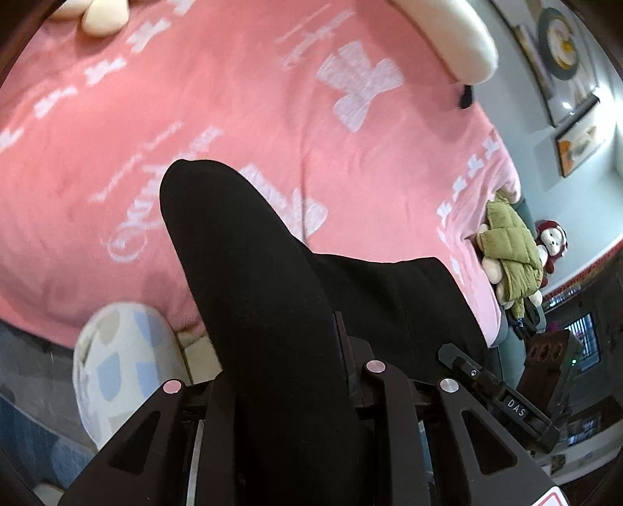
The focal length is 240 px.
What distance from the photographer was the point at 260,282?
8.0 centimetres

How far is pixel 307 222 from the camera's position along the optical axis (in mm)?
422

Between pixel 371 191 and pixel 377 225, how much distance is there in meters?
0.121

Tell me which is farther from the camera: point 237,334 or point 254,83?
point 254,83

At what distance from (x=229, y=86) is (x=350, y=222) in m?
0.424

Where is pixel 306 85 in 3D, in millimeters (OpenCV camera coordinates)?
(-20, -459, 504)

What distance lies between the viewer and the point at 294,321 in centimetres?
7.6

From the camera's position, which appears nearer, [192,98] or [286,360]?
[286,360]

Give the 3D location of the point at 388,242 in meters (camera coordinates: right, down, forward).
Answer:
(0.166, -0.046, 0.523)

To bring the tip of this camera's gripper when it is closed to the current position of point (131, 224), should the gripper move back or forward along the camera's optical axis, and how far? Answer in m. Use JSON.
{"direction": "forward", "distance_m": 0.093}

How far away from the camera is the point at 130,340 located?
18.1 centimetres

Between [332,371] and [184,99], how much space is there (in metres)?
0.530

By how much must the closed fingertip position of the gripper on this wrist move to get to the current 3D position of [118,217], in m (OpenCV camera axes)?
(-0.232, -0.089, 0.084)

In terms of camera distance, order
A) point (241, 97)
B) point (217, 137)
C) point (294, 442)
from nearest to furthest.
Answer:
point (294, 442), point (217, 137), point (241, 97)

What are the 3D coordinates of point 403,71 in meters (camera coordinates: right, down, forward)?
(0.281, -0.598, 0.538)

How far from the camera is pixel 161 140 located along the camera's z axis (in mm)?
281

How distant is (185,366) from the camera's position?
24.9 centimetres

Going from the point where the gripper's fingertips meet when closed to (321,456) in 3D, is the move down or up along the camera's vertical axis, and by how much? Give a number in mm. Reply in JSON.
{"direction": "down", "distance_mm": 18}

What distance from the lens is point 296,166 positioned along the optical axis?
51.4 centimetres

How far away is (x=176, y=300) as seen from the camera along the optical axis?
251 mm

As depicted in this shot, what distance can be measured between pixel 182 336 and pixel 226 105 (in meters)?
0.468

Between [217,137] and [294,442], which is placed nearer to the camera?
[294,442]

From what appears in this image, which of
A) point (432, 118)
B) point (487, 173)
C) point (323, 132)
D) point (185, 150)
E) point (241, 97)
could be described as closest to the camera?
point (185, 150)

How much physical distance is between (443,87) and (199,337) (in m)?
0.970

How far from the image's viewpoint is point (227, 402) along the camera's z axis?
0.063 metres

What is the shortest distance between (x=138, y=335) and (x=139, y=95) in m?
0.441

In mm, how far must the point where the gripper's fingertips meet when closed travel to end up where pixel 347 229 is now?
358
